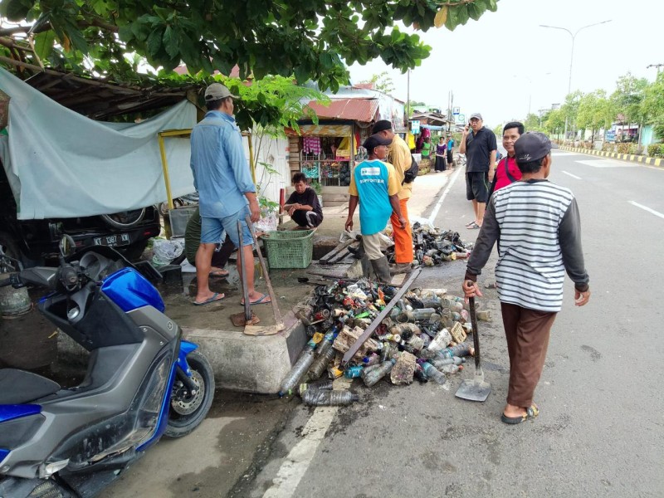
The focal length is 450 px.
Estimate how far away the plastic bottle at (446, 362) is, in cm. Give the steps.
Edge pixels: (432, 364), (465, 359)
Real size ≈ 27.6 cm
Size in pixels = √((465 - 432)² + (364 - 359)²) = 33 px
Depth = focal length × real size / size in pixels = 450 × 27.6 / 33 = 376.4 cm
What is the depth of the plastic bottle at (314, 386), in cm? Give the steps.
Edge pixels: (295, 391), (332, 383)
Real size ≈ 29.5 cm
Size in pixels = √((332 - 295)² + (391 - 383)²) = 38 px
Depth = focal length × real size / size in pixels = 450 × 29.5 / 38 = 349.3 cm
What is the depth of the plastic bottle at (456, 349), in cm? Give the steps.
Edge pixels: (435, 354), (473, 347)
Real size ≈ 32.4 cm
Size in pixels = √((473 - 435)² + (354 - 347)²) = 39 px
Depth = focal length × real size / size in pixels = 450 × 32.4 / 39 = 373.8 cm
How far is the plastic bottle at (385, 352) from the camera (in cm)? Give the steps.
Edge pixels: (385, 342), (384, 360)
Real size ≈ 15.4 cm
Size in pixels = √((385 - 384)² + (360 - 342)²) = 18 px
Depth = focal length × real size / size in pixels = 450 × 15.4 / 18 = 385.0 cm
